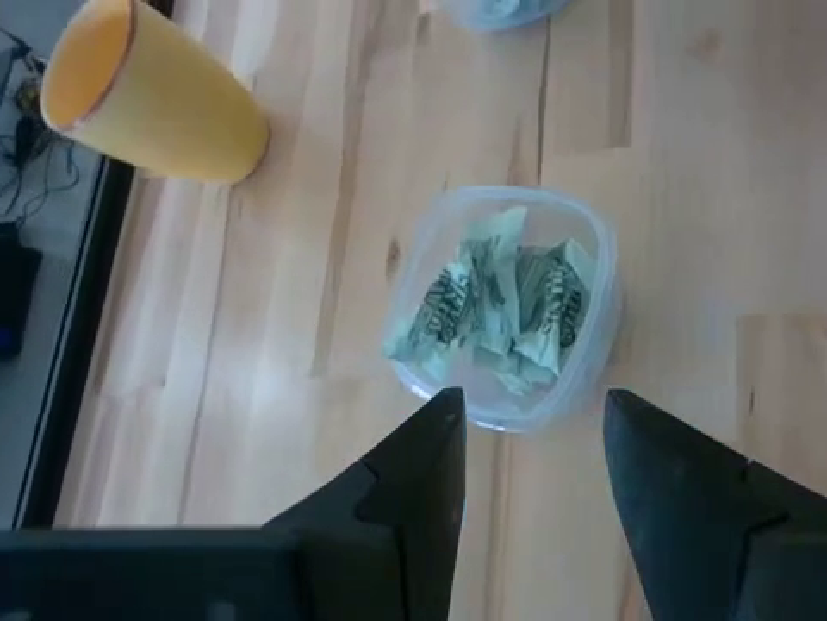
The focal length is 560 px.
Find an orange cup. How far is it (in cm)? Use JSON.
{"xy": [142, 97], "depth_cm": 29.5}
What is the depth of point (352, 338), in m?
0.30
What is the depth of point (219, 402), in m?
0.34
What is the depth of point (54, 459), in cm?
39.8
